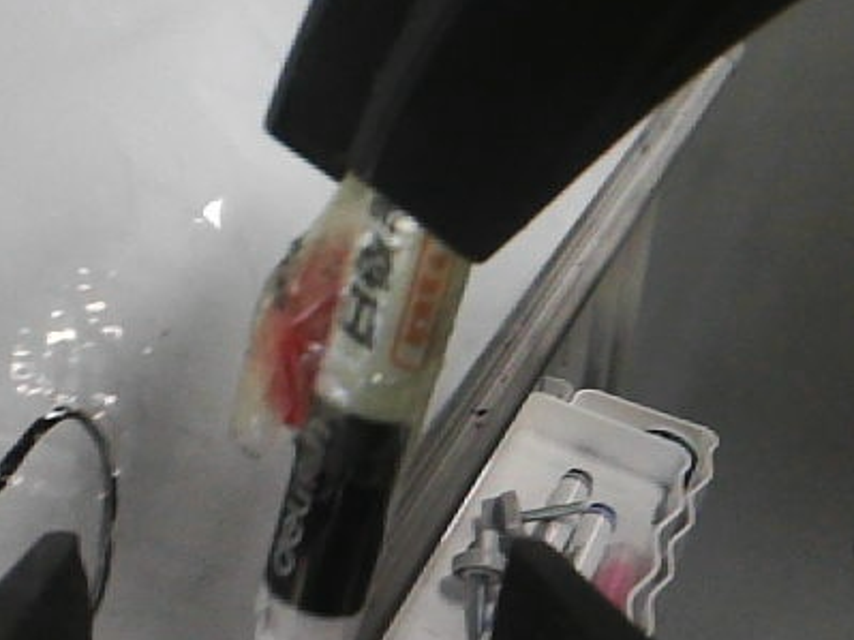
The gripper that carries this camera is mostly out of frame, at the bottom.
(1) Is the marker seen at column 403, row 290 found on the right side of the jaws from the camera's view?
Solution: yes
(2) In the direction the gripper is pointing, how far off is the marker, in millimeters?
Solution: 22 millimeters
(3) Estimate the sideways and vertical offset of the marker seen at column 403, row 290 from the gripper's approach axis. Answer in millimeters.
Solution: right: 14 millimeters and up: 30 millimeters
